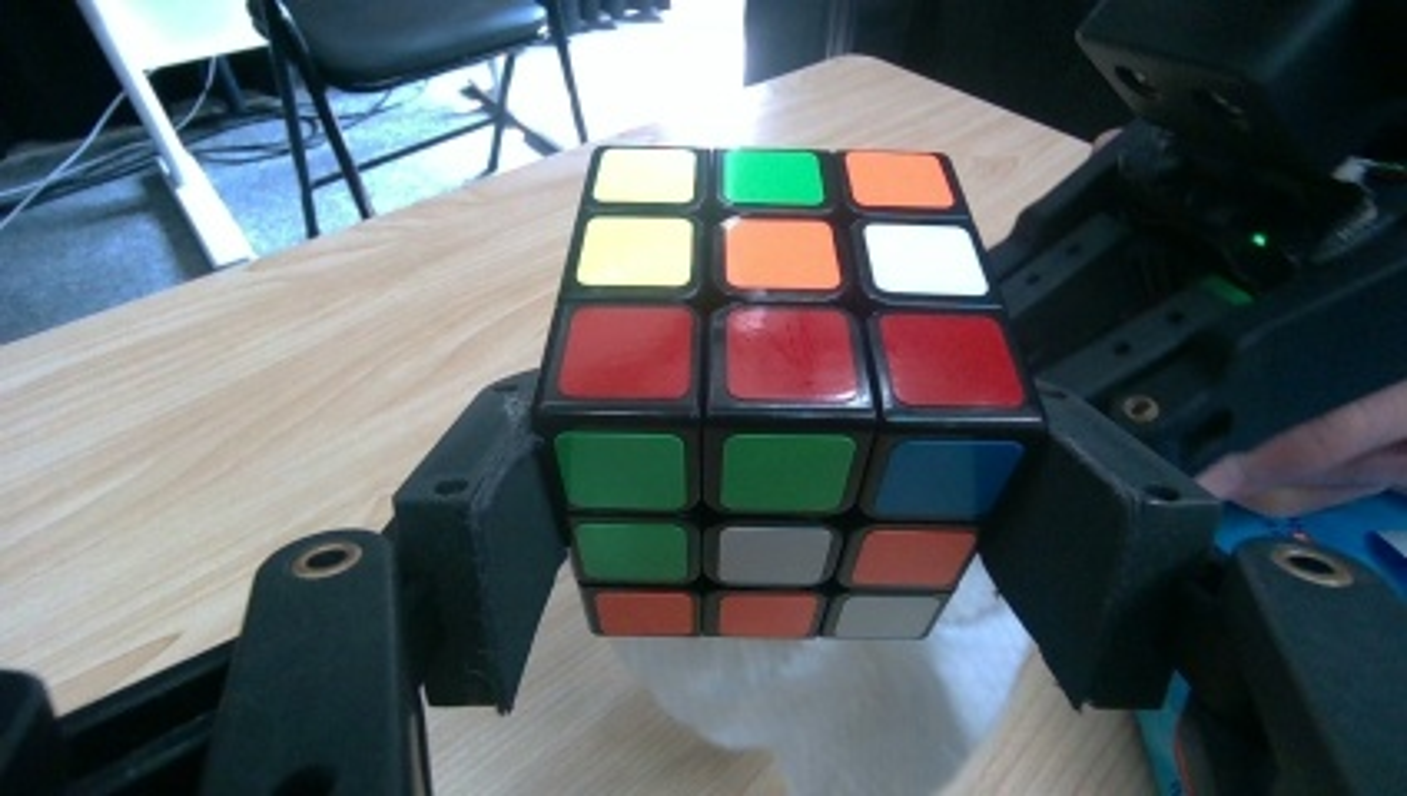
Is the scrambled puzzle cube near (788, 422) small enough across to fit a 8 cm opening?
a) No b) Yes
b)
